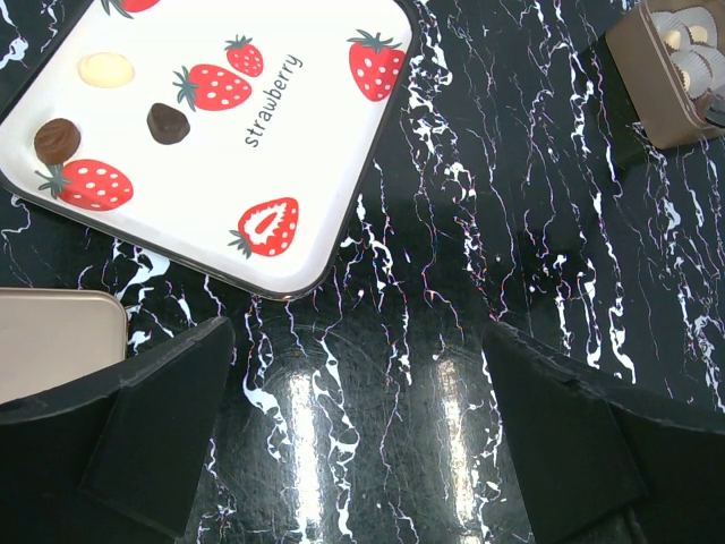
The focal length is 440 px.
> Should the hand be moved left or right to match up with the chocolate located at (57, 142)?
Left.
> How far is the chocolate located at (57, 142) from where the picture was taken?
32.7 cm.
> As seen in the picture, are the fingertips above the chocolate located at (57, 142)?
No.
